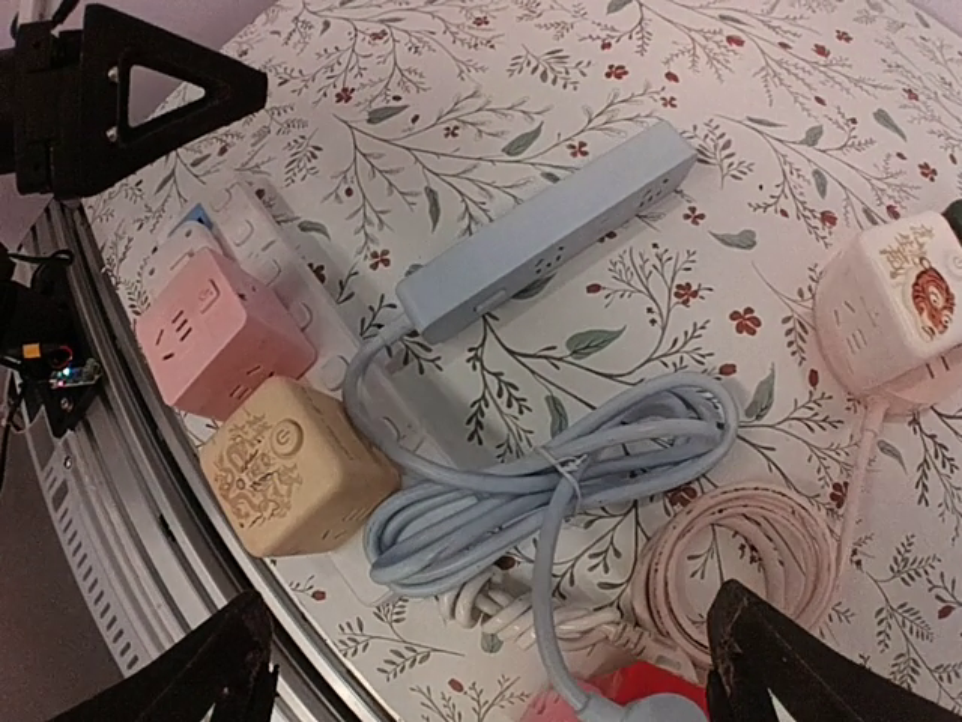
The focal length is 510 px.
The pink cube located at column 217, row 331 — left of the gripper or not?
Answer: Yes
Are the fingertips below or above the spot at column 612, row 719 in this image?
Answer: Above
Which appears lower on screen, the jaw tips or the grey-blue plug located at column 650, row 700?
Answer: The grey-blue plug located at column 650, row 700
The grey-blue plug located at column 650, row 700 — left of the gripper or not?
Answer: No
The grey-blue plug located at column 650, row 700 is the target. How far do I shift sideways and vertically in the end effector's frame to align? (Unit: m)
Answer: Right 0.056 m; down 0.078 m
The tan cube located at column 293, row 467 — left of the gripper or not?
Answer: Yes
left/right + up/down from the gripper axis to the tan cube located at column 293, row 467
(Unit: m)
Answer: Left 0.070 m; down 0.023 m
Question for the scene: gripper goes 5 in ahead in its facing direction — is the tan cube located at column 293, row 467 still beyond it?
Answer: No
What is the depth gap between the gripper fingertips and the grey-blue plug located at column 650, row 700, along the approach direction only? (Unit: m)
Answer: 0.017 m
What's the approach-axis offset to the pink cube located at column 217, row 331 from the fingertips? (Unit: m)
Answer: 0.126 m
